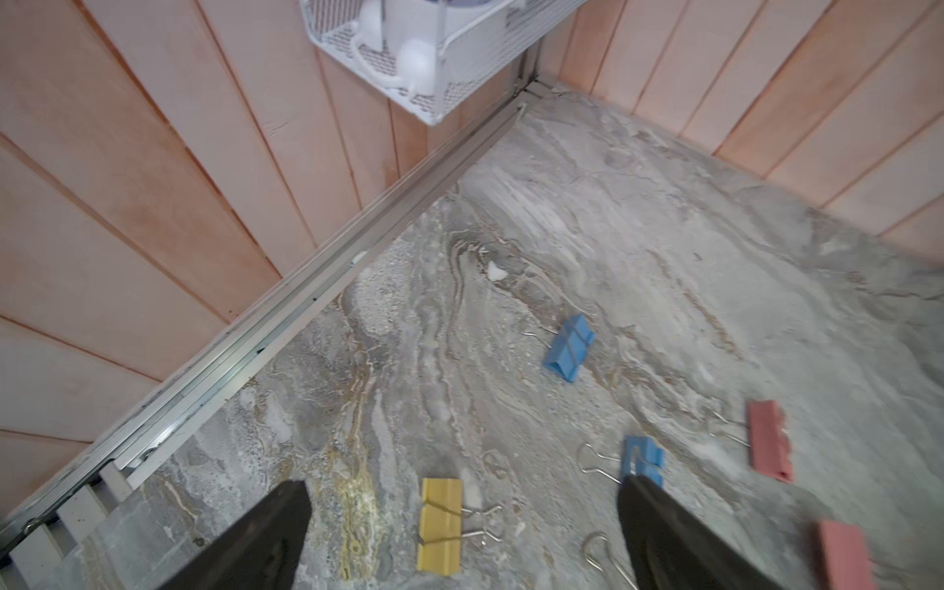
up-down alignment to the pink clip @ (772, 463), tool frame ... down: 122 millimetres
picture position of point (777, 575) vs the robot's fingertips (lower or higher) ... lower
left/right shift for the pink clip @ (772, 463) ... right: 229 millimetres
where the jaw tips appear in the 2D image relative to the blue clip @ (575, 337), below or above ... below
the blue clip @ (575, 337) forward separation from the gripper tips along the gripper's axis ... 171 millimetres
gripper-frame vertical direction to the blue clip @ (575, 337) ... down
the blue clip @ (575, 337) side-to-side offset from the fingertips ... right: 93 millimetres
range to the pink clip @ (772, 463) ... 244 millimetres
